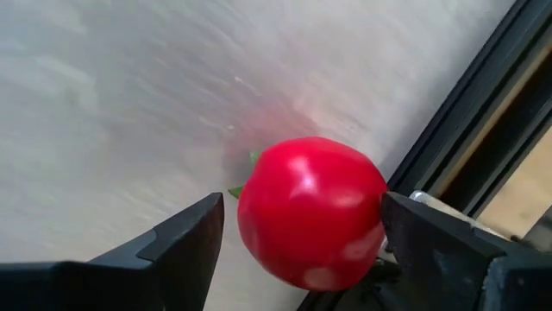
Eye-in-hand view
how much to nudge the hand left or right for the black frame rail seen at (483, 121)
(in centimetres) Roughly is fine. Digits only. Count right as positive.
Answer: +12
Is it an upward or downward move in the gripper's image to point at the black frame rail seen at (483, 121)?
Answer: up
How far should I advance the hand so its fingertips are level with the black frame rail seen at (483, 121), in centimetres? Roughly is fine. Digits only.
Answer: 8
